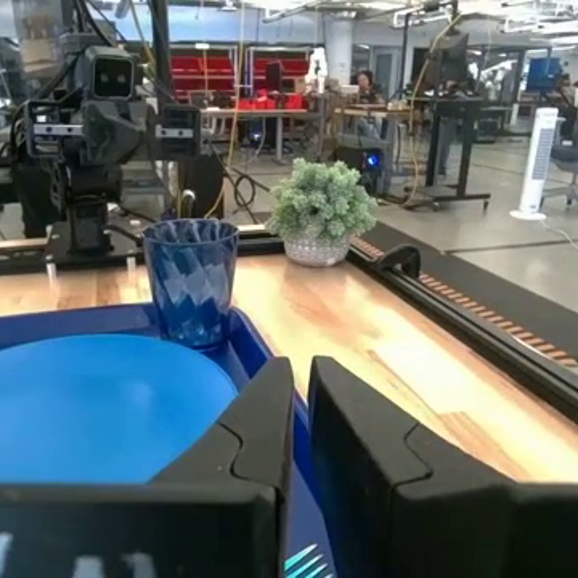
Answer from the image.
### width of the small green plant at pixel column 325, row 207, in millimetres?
130

